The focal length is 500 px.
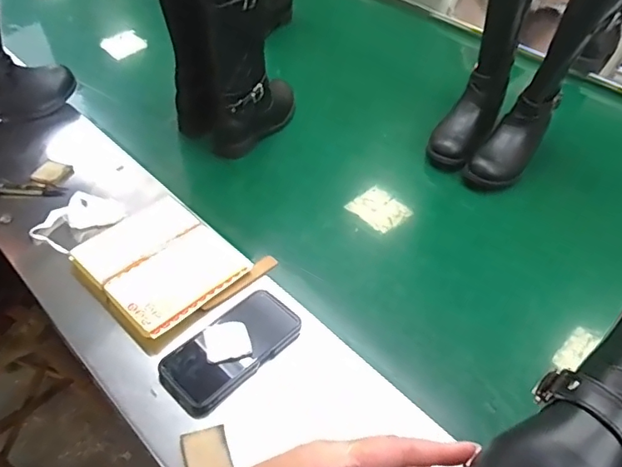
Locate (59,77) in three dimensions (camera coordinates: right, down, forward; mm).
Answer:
(-452, -279, 891)

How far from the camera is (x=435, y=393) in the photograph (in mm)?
600

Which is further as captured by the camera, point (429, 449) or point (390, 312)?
point (390, 312)

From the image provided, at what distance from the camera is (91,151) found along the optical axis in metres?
1.000

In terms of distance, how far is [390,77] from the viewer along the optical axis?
1.515m

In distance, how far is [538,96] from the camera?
0.824 metres

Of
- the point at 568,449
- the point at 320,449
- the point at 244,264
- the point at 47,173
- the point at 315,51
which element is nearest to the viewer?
the point at 568,449

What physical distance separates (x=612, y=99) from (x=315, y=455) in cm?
120.9

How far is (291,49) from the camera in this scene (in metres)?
1.432

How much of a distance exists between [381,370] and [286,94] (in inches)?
22.52

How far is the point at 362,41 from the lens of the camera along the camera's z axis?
1.466 m

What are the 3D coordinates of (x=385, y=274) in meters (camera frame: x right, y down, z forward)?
(0.106, 0.060, 0.724)

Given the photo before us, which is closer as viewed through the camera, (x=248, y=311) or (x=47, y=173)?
(x=248, y=311)

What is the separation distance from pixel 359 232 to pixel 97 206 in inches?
15.44

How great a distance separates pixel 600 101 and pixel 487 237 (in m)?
0.545

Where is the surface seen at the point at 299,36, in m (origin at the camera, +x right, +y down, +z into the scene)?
(-0.035, -0.541, 1.421)

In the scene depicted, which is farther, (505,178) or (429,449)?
(505,178)

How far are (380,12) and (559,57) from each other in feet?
2.554

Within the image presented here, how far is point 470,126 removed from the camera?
0.886 meters

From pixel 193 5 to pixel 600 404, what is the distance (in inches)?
28.54

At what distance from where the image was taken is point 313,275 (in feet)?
2.253

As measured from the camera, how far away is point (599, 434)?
23.8 cm

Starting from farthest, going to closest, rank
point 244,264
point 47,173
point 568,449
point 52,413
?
point 52,413, point 47,173, point 244,264, point 568,449
